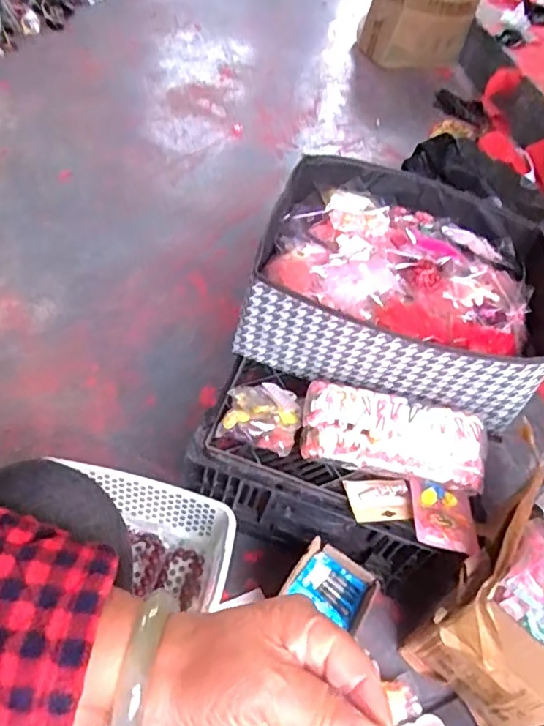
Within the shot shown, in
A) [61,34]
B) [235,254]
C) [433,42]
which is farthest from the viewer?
[433,42]

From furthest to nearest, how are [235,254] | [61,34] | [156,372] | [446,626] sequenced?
[61,34] > [235,254] > [156,372] > [446,626]

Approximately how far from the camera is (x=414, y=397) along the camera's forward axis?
2.552 feet

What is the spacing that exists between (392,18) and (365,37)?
17.4 cm

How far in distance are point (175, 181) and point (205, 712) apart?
1.320 meters

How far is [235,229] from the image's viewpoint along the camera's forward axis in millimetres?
1364

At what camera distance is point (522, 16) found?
2237 mm

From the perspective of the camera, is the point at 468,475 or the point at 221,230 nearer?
the point at 468,475

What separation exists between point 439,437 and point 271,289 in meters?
0.276

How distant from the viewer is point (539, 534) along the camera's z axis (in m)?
0.616

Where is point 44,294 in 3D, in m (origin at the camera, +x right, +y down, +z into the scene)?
(-0.438, -0.131, 1.095)

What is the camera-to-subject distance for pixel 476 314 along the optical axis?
77.0 cm

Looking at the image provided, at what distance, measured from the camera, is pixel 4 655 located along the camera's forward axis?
241 mm

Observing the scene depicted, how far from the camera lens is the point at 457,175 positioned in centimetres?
140.2

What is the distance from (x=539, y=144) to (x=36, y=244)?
1.520 m

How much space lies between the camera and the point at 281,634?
10.03 inches

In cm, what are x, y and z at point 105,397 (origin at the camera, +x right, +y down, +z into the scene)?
(-29.1, 6.1, 99.6)

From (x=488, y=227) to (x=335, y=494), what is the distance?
0.512m

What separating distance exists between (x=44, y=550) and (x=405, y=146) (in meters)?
1.698

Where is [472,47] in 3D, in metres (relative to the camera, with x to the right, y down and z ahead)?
(0.754, -1.185, 2.139)

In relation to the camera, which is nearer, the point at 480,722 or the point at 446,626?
the point at 446,626

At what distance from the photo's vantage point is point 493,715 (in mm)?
701

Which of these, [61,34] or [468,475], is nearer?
[468,475]
